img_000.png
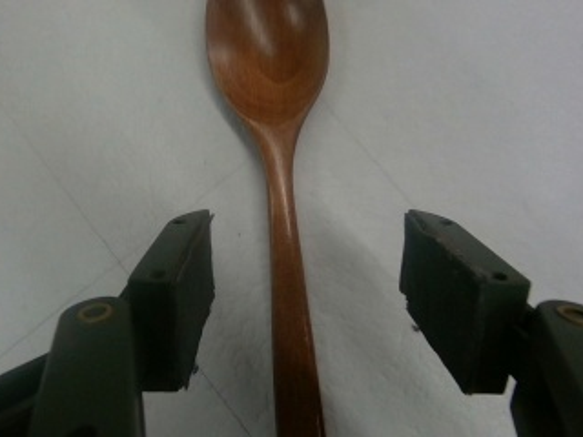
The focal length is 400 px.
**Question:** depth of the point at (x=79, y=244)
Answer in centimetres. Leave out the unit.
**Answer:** 13.6

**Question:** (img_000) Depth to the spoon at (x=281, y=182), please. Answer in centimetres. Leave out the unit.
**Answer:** 13.3

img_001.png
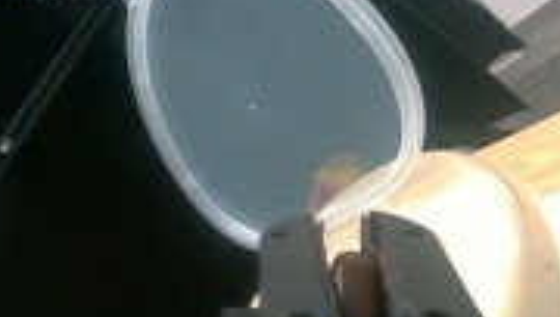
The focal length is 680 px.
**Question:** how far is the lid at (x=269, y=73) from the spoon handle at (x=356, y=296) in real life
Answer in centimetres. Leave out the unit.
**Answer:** 18.5

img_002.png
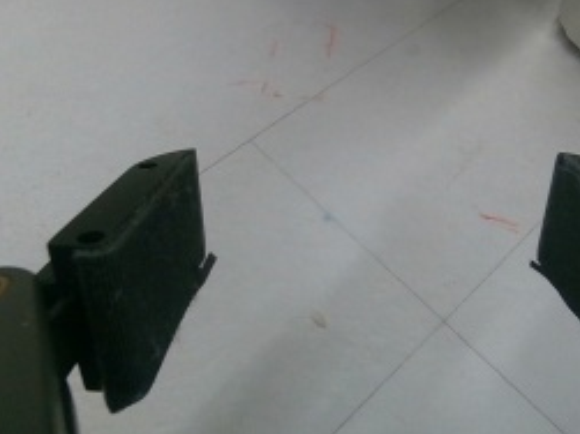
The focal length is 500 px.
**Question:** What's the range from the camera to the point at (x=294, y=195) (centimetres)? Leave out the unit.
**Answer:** 17.1

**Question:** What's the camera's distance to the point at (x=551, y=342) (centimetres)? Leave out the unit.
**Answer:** 14.0

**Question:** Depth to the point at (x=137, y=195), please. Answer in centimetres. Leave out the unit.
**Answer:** 8.9

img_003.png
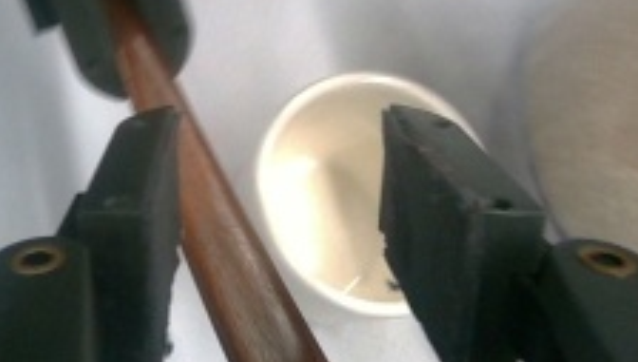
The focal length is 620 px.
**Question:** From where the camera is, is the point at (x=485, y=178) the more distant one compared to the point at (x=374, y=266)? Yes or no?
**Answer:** No

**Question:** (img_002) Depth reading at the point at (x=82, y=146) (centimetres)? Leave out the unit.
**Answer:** 18.5

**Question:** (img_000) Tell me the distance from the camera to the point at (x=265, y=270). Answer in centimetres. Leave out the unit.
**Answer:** 13.7

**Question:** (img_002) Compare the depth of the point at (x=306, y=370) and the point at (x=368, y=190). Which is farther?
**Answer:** point at (x=368, y=190)

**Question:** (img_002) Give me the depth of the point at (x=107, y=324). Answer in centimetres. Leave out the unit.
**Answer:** 7.8

